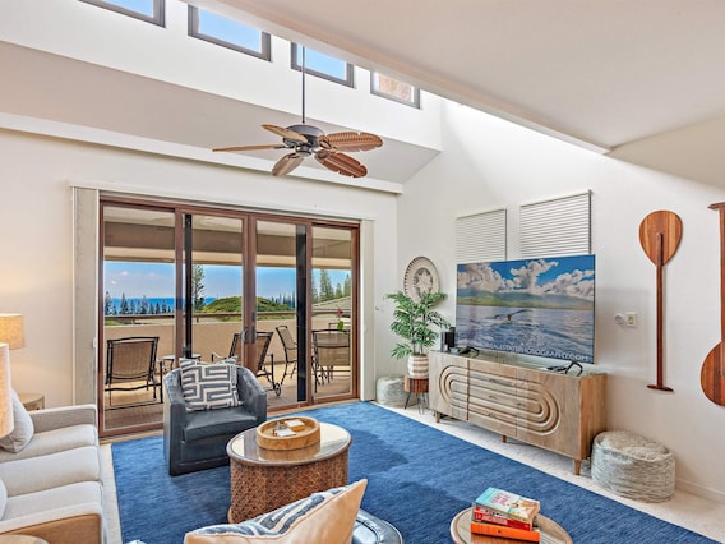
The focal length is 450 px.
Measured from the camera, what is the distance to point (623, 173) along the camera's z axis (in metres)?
3.65

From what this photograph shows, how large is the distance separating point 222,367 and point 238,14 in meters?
3.01

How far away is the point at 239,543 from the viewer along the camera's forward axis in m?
0.99

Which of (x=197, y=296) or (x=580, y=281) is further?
(x=197, y=296)

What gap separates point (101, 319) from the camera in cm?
453

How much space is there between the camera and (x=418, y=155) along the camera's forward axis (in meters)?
5.53

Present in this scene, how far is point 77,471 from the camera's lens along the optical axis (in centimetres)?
257

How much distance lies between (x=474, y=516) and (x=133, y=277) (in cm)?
411

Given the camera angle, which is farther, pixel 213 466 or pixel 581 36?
pixel 213 466

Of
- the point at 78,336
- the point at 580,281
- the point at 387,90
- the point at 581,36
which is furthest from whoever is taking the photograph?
the point at 387,90

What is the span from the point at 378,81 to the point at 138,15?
7.89 ft

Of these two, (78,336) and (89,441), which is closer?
(89,441)

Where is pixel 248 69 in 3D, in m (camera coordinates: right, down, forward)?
(-1.06, -1.88, 4.22)

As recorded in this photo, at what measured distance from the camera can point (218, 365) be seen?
13.5ft

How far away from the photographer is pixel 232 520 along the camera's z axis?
9.18 feet

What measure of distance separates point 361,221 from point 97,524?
4565 millimetres

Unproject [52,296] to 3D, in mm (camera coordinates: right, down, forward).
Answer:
(-2819, 227, 4219)

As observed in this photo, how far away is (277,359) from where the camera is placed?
557 cm

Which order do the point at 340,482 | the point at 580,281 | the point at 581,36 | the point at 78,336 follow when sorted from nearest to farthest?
the point at 581,36
the point at 340,482
the point at 580,281
the point at 78,336

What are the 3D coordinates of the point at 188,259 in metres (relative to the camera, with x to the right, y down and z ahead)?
(-1.89, -0.13, 4.96)

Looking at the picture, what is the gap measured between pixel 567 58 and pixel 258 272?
3.98 meters

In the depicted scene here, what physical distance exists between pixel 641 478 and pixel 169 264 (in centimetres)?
463

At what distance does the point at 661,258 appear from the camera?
3.39 meters
